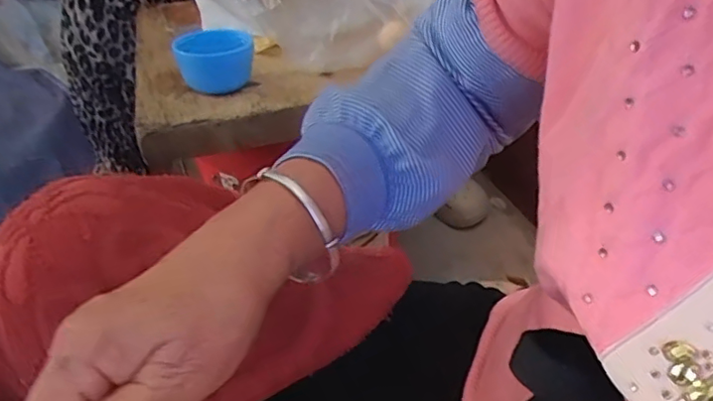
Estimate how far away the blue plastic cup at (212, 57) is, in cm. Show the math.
Opposite edges: (171, 49), (253, 49)
Actual size ≈ 8.5 cm
Size in pixels = 253 - 171 = 82 px
Focal length ≈ 590 px
Depth = focal length · actual size / size in pixels = 590 · 8.5 / 82 = 61.2 cm
